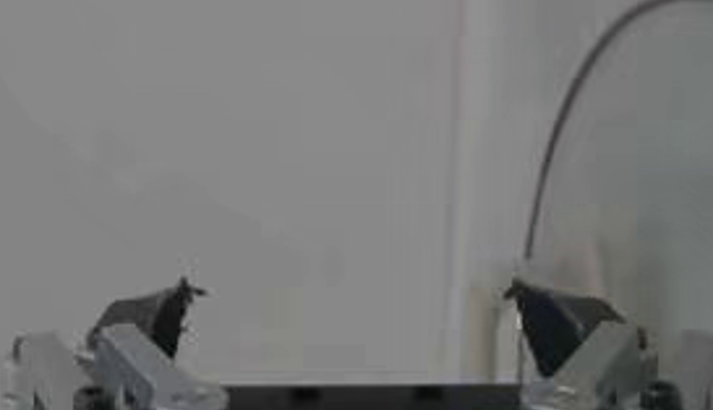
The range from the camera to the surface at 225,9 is twenty-four inches.
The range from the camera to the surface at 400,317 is twenty-six inches.
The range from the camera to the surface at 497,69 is twenty-one inches.
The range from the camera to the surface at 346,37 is twenty-five inches.
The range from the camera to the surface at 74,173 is twenty-four inches.
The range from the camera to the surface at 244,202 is twenty-five inches.
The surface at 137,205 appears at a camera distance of twenty-four inches.
